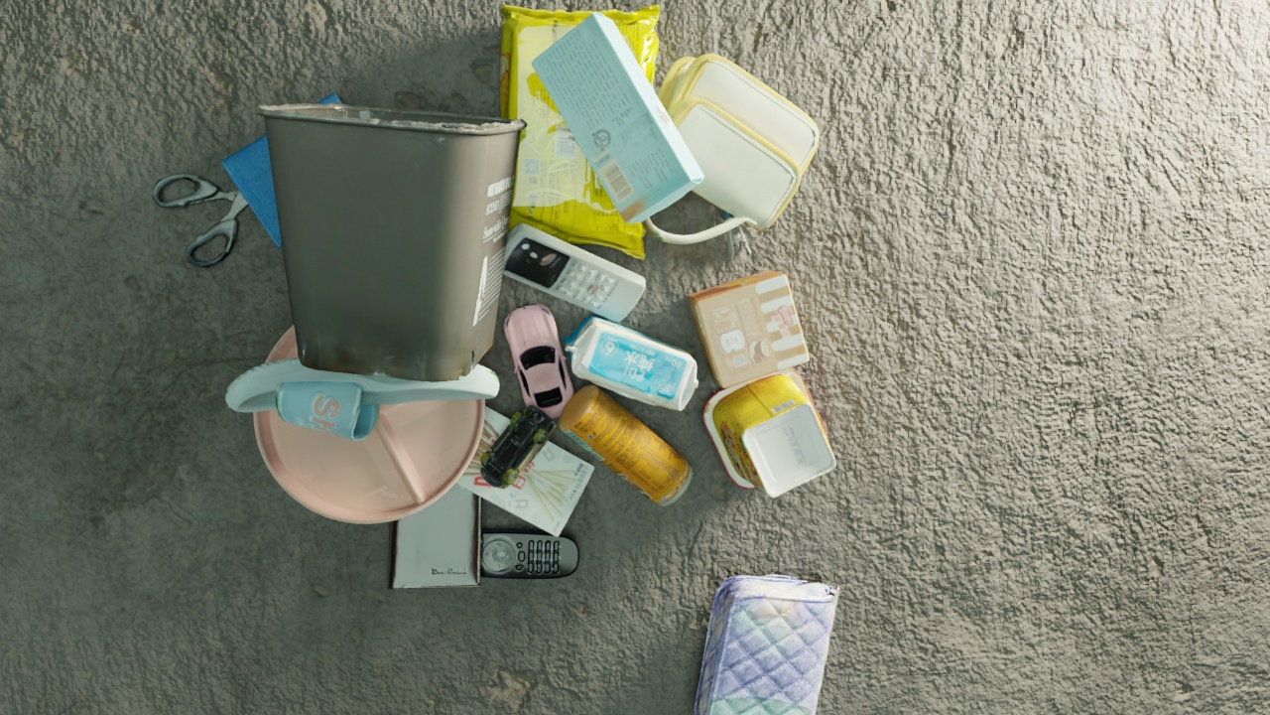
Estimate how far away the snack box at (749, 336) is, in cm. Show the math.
Edges: (701, 343), (797, 313)
Real span ≈ 10.4 cm
Apparent span = √((797 - 701)² + (343 - 313)²) = 101 px
Focal length ≈ 910 px
Depth = focal length · real span / apparent span = 910 · 10.4 / 101 = 93.7 cm
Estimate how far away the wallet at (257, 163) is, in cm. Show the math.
Edges: (227, 173), (341, 101)
Real span ≈ 13.3 cm
Apparent span = √((341 - 227)² + (173 - 101)²) = 135 px
Depth = focal length · real span / apparent span = 910 · 13.3 / 135 = 89.7 cm
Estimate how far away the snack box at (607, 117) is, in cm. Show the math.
Edges: (567, 31), (669, 206)
Real span ≈ 18.3 cm
Apparent span = √((669 - 567)² + (206 - 31)²) = 203 px
Depth = focal length · real span / apparent span = 910 · 18.3 / 203 = 82.0 cm
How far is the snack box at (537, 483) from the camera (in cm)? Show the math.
Edges: (477, 446), (579, 500)
Real span ≈ 12.1 cm
Apparent span = √((579 - 477)² + (500 - 446)²) = 115 px
Depth = focal length · real span / apparent span = 910 · 12.1 / 115 = 95.7 cm
